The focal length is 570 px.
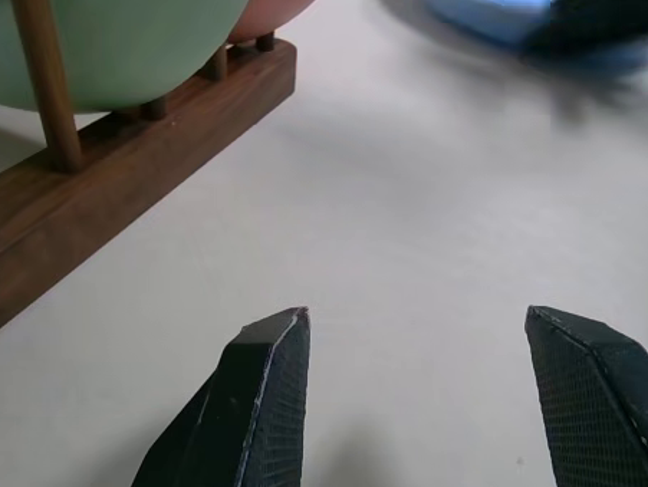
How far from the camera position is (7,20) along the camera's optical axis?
0.140 meters

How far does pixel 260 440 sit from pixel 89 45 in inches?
4.53

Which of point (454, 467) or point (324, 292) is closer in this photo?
point (454, 467)

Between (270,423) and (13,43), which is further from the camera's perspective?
(13,43)

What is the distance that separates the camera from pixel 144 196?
178 millimetres

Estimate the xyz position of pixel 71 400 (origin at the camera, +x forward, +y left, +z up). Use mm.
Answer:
(128, 56, -35)

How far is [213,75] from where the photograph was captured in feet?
0.685

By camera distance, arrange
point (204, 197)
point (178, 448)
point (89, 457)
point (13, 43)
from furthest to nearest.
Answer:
1. point (204, 197)
2. point (13, 43)
3. point (89, 457)
4. point (178, 448)

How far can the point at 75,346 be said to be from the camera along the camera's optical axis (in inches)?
5.48

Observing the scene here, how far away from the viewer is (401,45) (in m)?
0.318

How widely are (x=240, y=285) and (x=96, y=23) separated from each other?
74 mm

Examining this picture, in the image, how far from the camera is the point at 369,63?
0.293m

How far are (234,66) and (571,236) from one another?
0.140 metres

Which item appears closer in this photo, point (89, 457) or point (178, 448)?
point (178, 448)

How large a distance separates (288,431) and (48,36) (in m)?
0.105

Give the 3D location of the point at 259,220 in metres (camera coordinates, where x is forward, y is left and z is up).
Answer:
(0.186, 0.021, 0.007)

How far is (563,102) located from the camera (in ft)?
0.937

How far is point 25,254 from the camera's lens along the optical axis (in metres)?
0.139

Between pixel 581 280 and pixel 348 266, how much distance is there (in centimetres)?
7.8

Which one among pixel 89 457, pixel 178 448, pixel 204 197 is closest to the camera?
pixel 178 448

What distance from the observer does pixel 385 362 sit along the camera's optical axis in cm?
14.5

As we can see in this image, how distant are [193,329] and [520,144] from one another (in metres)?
0.170

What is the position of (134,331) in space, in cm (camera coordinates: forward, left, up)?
(14.5, 4.8, -2.2)
